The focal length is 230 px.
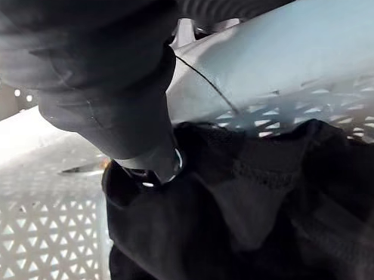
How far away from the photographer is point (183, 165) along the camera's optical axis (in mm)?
101

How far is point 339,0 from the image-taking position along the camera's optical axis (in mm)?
62

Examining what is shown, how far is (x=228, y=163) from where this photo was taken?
0.10 meters

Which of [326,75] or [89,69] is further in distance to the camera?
[326,75]

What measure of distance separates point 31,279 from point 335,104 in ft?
0.81

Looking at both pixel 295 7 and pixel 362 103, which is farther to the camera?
pixel 362 103

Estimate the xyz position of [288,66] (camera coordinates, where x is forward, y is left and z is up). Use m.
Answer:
(0.072, -0.031, 0.023)

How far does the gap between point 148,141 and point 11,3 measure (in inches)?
1.78

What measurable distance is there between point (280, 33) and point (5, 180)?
0.16 meters

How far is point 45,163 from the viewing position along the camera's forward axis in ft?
0.37

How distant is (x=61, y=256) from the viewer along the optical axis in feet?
0.67

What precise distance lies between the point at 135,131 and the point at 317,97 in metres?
0.07

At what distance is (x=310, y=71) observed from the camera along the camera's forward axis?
0.07 metres

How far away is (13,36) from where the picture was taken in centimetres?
4.2

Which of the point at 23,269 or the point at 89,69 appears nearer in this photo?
the point at 89,69

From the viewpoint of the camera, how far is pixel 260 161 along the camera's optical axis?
0.10m

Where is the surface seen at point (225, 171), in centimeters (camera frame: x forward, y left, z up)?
(10.0, -1.7, -1.4)

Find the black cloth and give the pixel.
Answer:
(259, 231)
